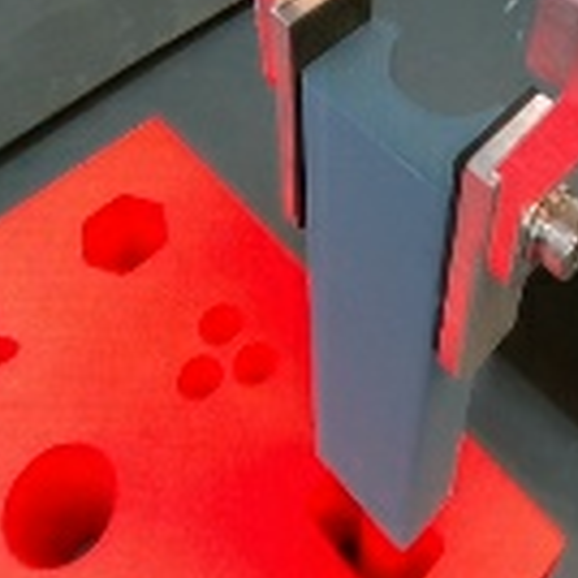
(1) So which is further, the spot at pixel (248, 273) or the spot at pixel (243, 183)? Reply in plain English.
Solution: Of the spot at pixel (248, 273) and the spot at pixel (243, 183), the more remote from the camera is the spot at pixel (243, 183).
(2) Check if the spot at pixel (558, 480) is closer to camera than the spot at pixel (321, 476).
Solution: No
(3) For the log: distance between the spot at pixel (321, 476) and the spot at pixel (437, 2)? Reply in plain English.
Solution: A string stretched from the spot at pixel (321, 476) to the spot at pixel (437, 2) would measure 32.5 cm.
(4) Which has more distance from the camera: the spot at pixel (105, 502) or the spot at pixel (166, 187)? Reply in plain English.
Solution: Given the spot at pixel (166, 187) and the spot at pixel (105, 502), the farther one from the lens is the spot at pixel (166, 187).
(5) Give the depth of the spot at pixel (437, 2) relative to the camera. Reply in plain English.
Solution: The spot at pixel (437, 2) lies at roughly 46.8 cm from the camera.
